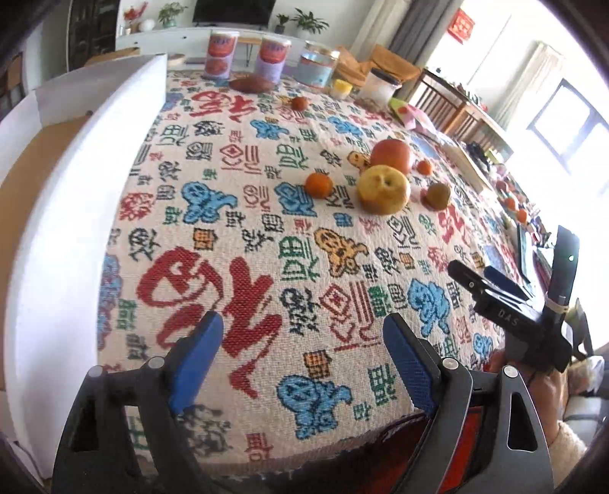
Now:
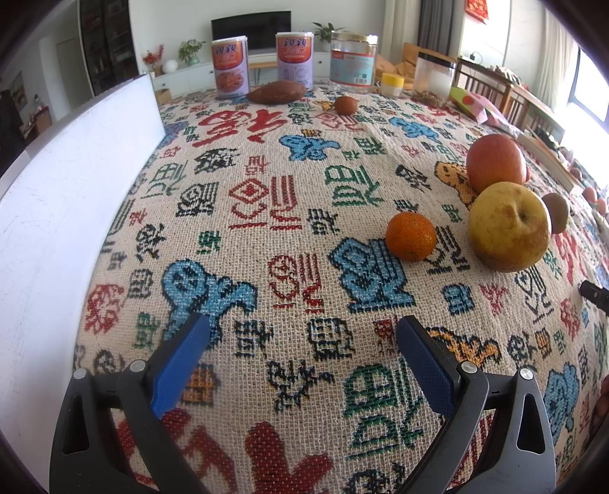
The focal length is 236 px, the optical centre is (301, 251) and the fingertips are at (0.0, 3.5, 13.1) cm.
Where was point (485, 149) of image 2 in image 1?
[382, 146]
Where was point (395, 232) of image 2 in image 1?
[310, 181]
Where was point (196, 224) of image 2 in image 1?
[200, 164]
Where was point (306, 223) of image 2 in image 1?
[263, 172]
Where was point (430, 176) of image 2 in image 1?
[343, 159]
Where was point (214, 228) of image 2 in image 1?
[212, 168]
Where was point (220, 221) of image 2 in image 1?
[215, 165]
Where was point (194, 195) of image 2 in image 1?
[196, 148]
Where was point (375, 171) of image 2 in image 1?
[307, 151]
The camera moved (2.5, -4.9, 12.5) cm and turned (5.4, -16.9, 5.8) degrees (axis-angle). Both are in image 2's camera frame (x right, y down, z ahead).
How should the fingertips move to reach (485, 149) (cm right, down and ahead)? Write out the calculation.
In image 1: (382, 146)
Lens distortion: too large to triangulate
Depth by eye ≈ 14.8 cm
Right of the camera ≈ 16.6 cm
Down from the camera ≈ -9.3 cm
From the fingertips = (right, down, depth) − fingertips = (16.6, -9.3, 14.8) − (0.0, 3.5, 13.1) = (16.6, -12.8, 1.7) cm
Between the fingers? no
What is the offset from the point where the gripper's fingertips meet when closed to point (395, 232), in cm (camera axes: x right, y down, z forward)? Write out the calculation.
In image 1: (310, 181)
Lens distortion: too large to triangulate
Depth by eye ≈ 12.7 cm
Right of the camera ≈ 5.4 cm
Down from the camera ≈ -1.1 cm
From the fingertips = (right, down, depth) − fingertips = (5.4, -1.1, 12.7) − (0.0, 3.5, 13.1) = (5.4, -4.6, -0.4) cm
Between the fingers? no
